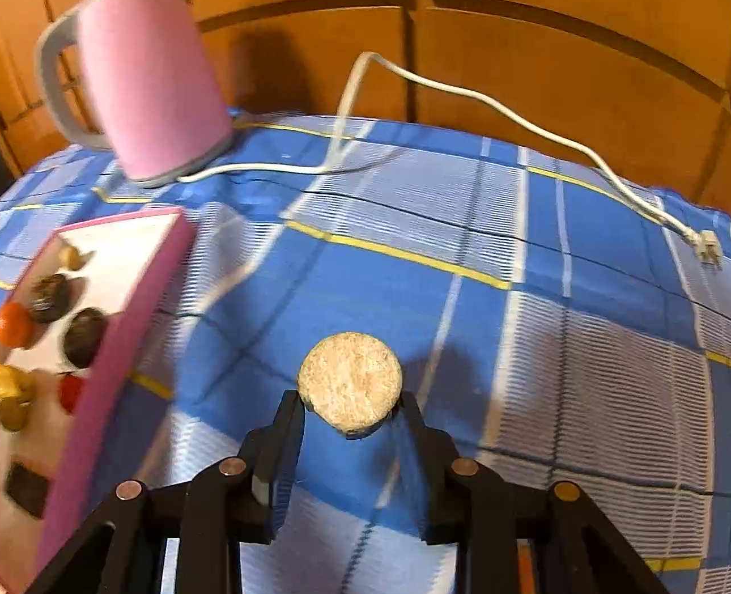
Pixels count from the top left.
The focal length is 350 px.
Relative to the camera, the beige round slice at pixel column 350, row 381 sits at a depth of 11.0 centimeters.
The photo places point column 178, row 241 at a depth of 22.6 centimeters.
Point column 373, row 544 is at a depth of 12.4 centimeters.
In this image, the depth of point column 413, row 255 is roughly 23.3 centimeters.
